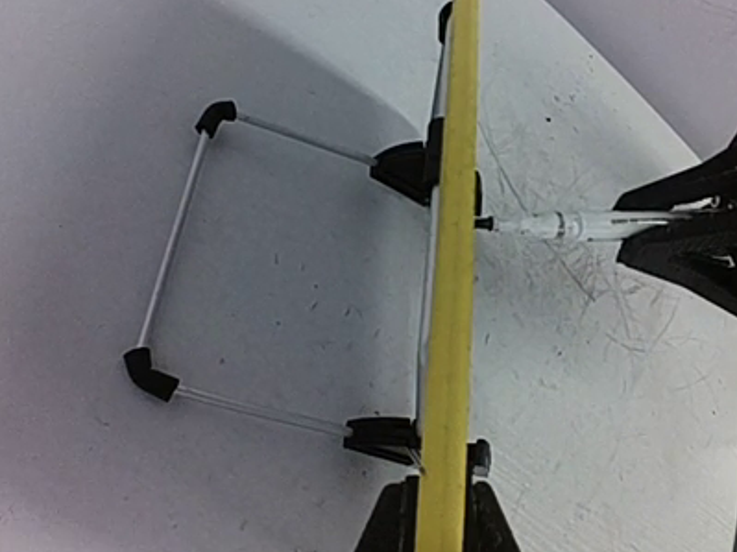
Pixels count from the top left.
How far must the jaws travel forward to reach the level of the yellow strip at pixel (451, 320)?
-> 9 mm
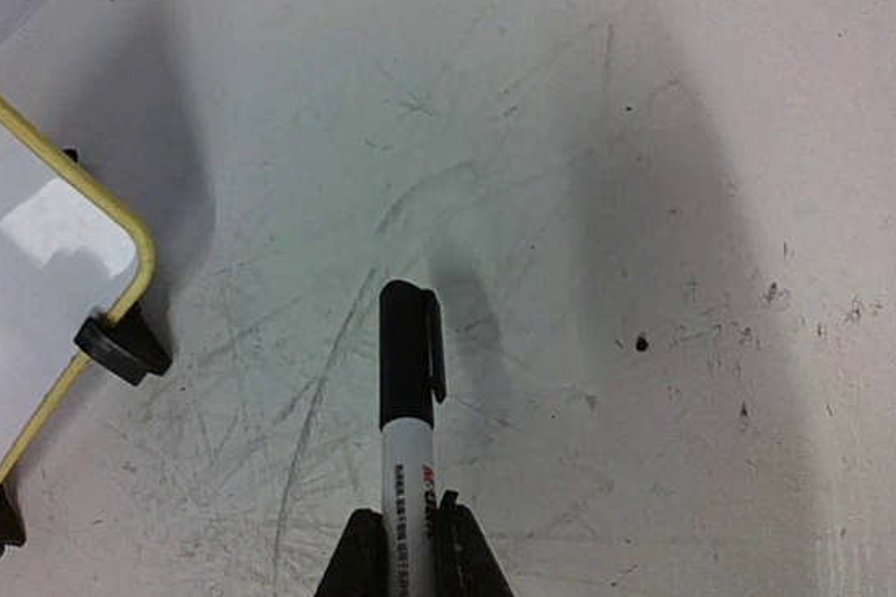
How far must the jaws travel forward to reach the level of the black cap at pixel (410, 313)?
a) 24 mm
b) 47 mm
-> b
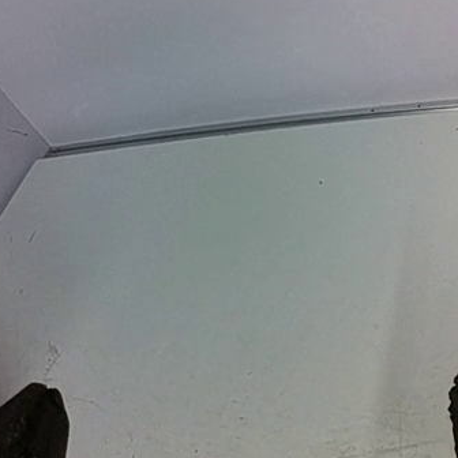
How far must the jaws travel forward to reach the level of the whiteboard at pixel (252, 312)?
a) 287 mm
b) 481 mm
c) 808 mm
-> a
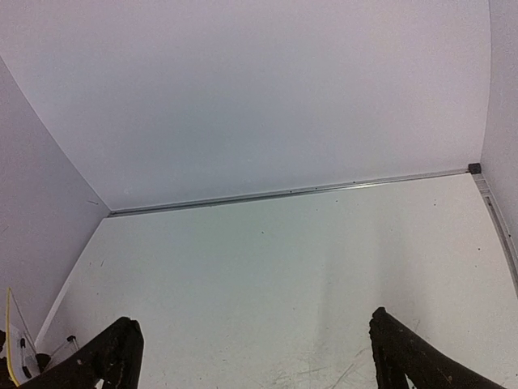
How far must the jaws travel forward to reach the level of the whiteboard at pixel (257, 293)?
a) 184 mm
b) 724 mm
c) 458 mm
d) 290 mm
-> d
